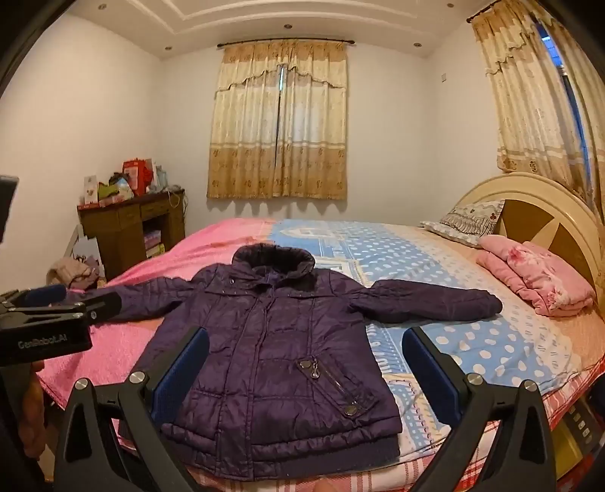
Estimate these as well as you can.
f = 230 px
Q1. The spot at pixel (211, 197) is how far from the camera? Answer in a sentence.
A1. The distance from the camera to the spot at pixel (211, 197) comes out to 86 inches.

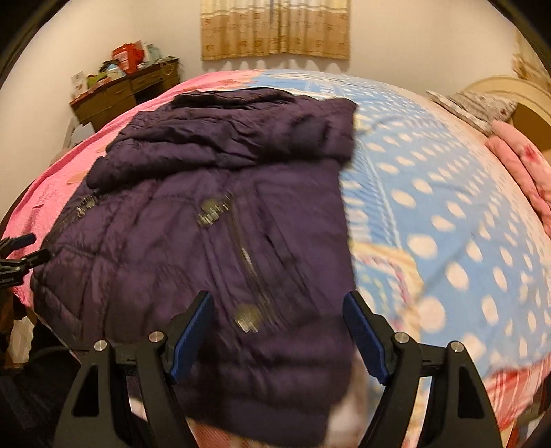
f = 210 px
Q2. The spot at pixel (327, 319) is how far from the camera? Answer in a sentence.
A2. The distance from the camera to the spot at pixel (327, 319) comes out to 5 inches.

